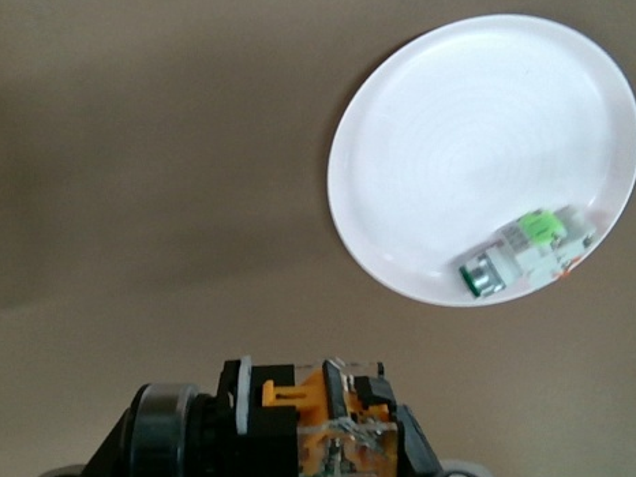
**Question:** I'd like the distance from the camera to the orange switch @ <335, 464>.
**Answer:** Around 123 millimetres.

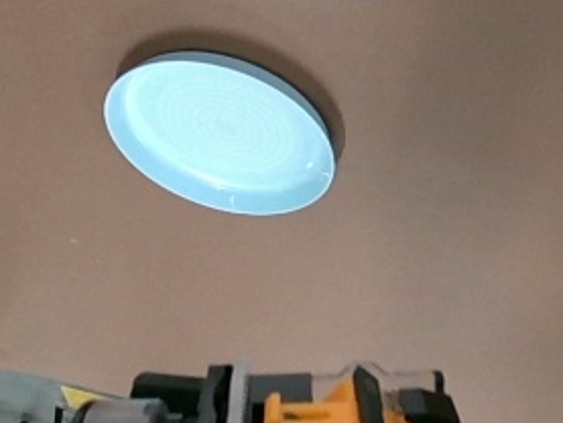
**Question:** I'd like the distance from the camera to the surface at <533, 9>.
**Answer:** Around 463 millimetres.

